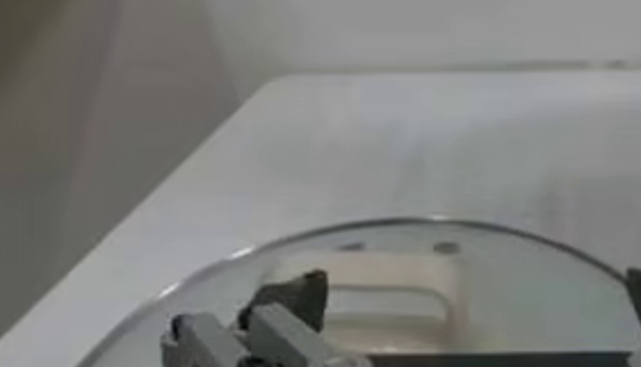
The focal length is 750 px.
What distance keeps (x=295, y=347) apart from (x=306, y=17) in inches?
22.38

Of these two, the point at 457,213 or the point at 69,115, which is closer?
the point at 457,213

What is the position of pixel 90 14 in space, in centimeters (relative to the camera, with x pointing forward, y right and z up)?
(76.6, -22.3, 16.7)

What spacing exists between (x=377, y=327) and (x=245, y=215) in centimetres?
19.9

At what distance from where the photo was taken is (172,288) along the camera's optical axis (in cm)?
43.6

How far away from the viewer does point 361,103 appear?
25.41 inches

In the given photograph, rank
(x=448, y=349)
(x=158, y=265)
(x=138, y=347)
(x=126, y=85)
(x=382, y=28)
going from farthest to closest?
(x=126, y=85)
(x=382, y=28)
(x=158, y=265)
(x=138, y=347)
(x=448, y=349)

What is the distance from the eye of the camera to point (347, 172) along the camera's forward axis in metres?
0.53

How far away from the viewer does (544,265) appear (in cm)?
39.1

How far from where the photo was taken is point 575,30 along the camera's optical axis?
0.64 meters

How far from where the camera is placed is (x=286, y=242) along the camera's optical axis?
459 mm

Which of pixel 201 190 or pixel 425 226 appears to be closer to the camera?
pixel 425 226

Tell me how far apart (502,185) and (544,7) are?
23.5 centimetres

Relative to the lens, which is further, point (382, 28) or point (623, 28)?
point (382, 28)

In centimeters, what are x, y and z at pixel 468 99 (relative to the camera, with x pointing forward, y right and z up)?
(62.5, 12.7, 7.2)

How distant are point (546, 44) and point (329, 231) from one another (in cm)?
31.9

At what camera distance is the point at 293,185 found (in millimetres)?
526

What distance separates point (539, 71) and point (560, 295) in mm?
338

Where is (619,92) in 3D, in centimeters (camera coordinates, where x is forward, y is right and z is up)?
(59.1, 24.8, 7.5)

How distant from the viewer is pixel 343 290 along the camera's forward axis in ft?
0.98

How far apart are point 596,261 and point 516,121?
204mm

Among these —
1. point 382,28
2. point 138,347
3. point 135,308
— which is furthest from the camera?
point 382,28

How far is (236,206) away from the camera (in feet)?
1.68
